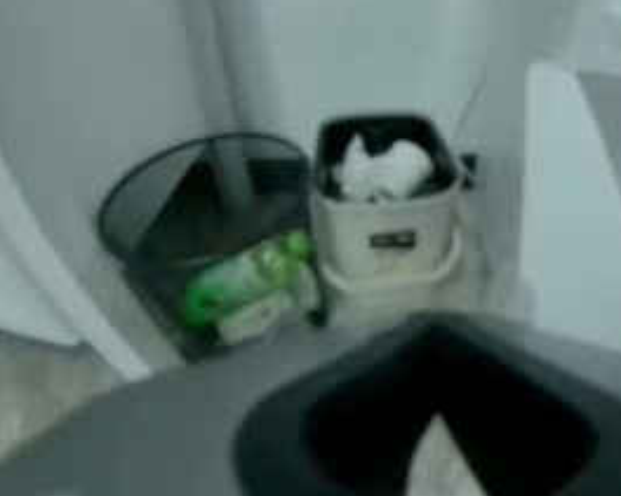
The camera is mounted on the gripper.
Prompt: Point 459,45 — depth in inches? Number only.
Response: 19.5

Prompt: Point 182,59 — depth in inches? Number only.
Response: 20.5

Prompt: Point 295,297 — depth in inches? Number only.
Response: 19.9

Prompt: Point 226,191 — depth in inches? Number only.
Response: 28.8

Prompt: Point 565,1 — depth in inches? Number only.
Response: 7.5

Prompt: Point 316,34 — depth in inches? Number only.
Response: 21.0

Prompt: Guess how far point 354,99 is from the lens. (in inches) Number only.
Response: 24.0

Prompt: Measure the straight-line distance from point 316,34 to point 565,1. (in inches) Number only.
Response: 17.0

